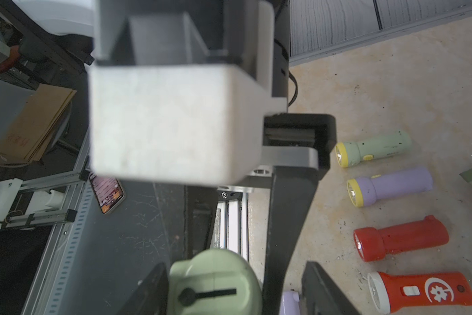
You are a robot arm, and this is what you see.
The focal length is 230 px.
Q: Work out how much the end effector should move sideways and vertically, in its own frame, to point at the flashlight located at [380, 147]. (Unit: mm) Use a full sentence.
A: Aligning the claw with the flashlight located at [380, 147] in gripper coordinates takes 248 mm to the right and 103 mm down.
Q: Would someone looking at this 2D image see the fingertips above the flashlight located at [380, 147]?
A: No.
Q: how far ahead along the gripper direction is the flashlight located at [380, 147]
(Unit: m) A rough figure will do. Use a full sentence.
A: In the gripper's forward direction, the gap from the tips to the flashlight located at [380, 147] measures 0.29 m.
